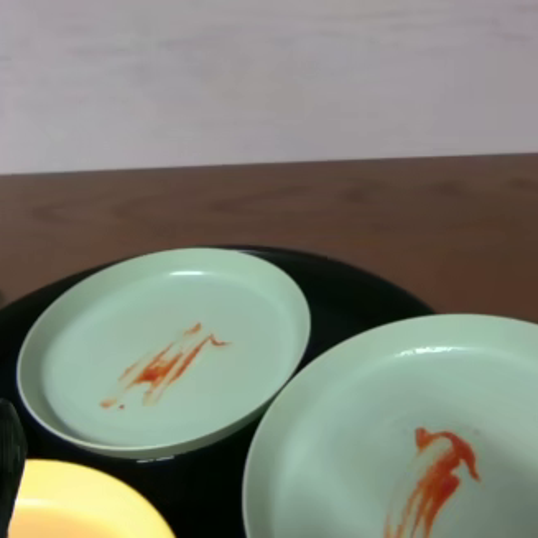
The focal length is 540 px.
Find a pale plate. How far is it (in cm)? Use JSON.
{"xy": [203, 305], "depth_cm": 39.3}
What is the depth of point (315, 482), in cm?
25.6
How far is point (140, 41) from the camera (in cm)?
58.3
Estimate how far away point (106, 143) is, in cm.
64.5
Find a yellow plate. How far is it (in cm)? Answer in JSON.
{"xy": [74, 504], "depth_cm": 25.6}
